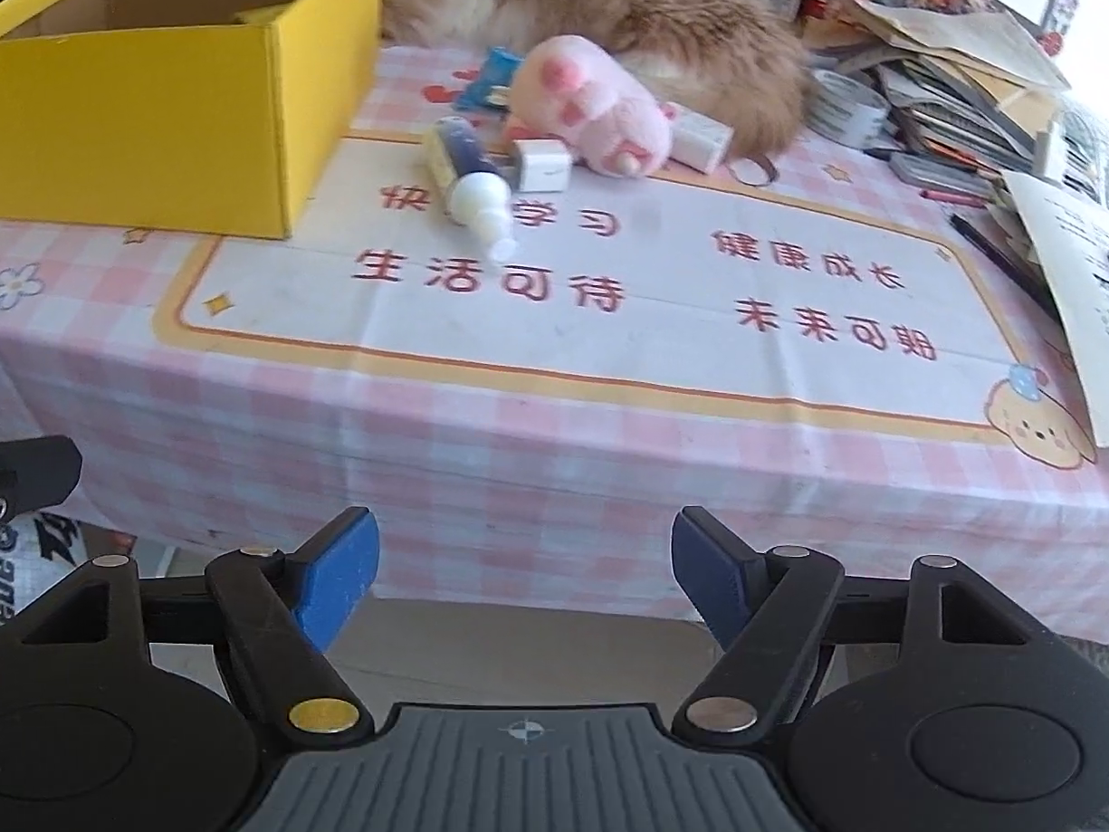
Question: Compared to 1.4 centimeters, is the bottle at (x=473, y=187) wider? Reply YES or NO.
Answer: YES.

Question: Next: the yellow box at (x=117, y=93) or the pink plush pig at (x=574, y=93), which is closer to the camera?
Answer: The yellow box.

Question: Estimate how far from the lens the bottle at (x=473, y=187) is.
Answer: 33.9 centimeters.

